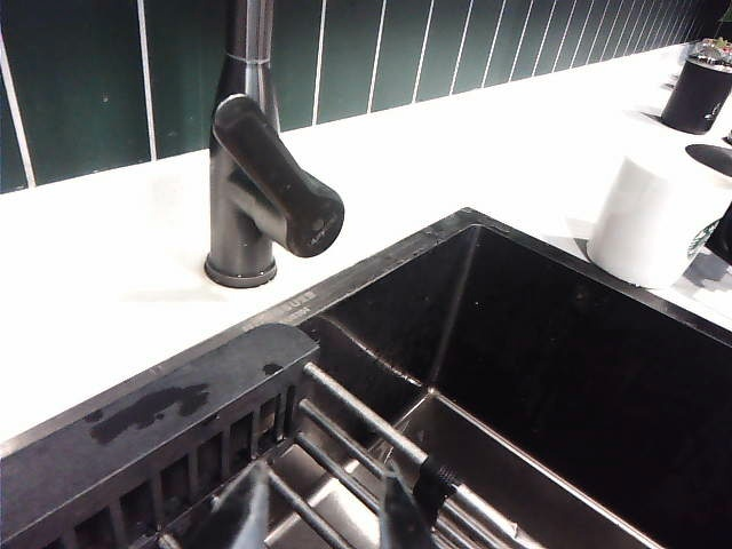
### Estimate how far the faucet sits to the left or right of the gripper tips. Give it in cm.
Roughly 6.8cm left for the faucet.

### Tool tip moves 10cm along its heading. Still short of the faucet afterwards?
Yes.

